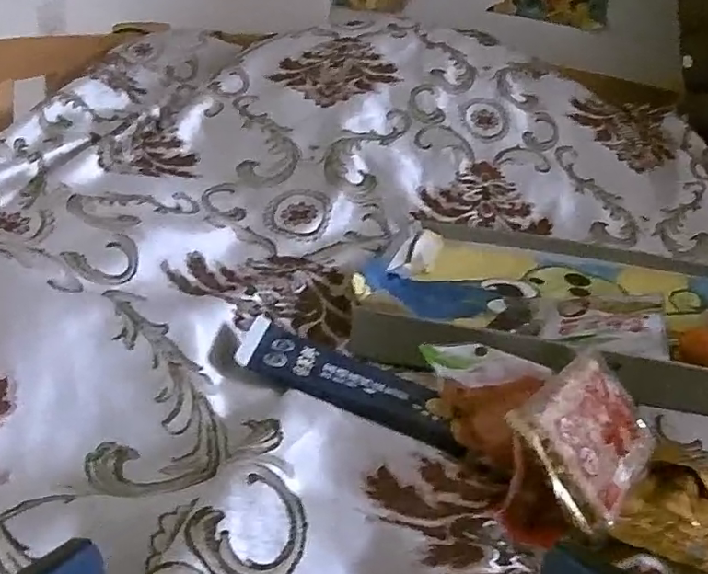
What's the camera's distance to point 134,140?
I'd say 26.9 inches.
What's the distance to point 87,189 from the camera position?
20.8 inches or so.
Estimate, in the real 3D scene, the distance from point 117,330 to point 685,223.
That's roughly 25.9 inches.
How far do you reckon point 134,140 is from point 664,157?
Around 25.9 inches, point to point.
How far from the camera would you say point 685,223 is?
That's 29.2 inches.
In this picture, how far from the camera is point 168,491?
10.7 inches from the camera.
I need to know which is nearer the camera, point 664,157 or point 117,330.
Point 117,330 is nearer.
